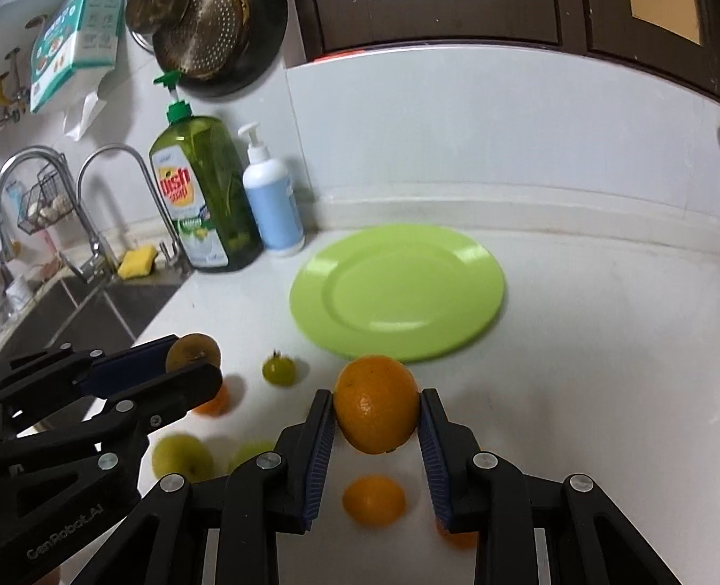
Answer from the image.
Prompt: i need the depth for the orange at 376,404
[A] 48 millimeters [B] 22 millimeters [C] 102 millimeters
Response: [C]

Prompt: What's the camera depth reading for the point at 400,212?
[A] 1674 millimeters [B] 3245 millimeters [C] 864 millimeters [D] 446 millimeters
Response: [D]

Prompt: Which lies at a shorter distance from the camera: the point at 285,32 or the point at 129,335?
[A] the point at 285,32 [B] the point at 129,335
Response: [A]

Prompt: i need the depth for the point at 565,264
[A] 231 millimeters [B] 500 millimeters [C] 340 millimeters
Response: [C]

